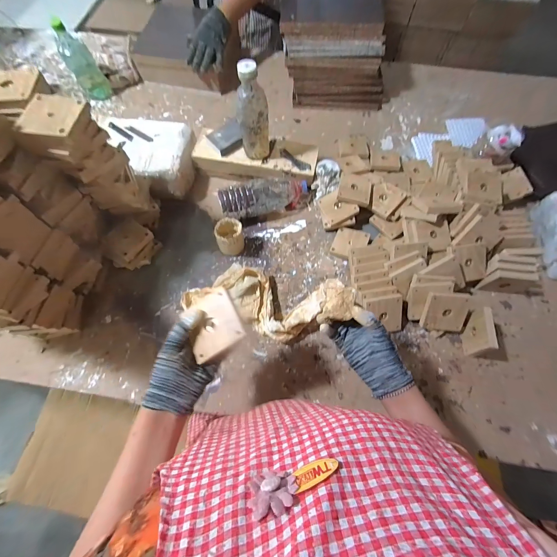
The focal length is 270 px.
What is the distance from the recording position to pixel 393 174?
80.2 cm

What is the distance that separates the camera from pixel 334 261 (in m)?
0.699

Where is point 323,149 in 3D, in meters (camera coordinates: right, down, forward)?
(0.138, -0.400, 0.844)

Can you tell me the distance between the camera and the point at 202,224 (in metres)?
0.733

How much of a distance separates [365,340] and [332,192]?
45.4 cm

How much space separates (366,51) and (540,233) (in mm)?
703

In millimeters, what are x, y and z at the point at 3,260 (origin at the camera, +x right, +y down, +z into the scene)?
(-416, -27, 411)

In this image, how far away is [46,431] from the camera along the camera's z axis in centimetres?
118.4

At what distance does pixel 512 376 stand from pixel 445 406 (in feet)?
0.549

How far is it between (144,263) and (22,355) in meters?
0.308

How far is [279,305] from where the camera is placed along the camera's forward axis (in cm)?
63.9

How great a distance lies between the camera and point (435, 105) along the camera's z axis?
93.3 cm

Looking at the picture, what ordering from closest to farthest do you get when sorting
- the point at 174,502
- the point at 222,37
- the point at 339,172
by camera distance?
the point at 174,502 < the point at 339,172 < the point at 222,37

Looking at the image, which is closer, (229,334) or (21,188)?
(229,334)

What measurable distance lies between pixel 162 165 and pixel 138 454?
632 millimetres

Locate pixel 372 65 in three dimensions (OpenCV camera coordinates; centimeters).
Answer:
(28.6, -64.9, 82.6)

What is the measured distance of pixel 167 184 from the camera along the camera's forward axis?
0.703 meters

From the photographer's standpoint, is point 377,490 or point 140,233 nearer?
point 377,490

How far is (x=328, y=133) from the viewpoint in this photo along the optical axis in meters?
0.878

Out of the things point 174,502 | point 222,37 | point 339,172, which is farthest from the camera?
point 222,37

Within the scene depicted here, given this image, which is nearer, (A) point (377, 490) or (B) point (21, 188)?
(A) point (377, 490)

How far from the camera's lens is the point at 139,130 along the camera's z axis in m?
0.742

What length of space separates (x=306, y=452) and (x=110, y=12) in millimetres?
2710
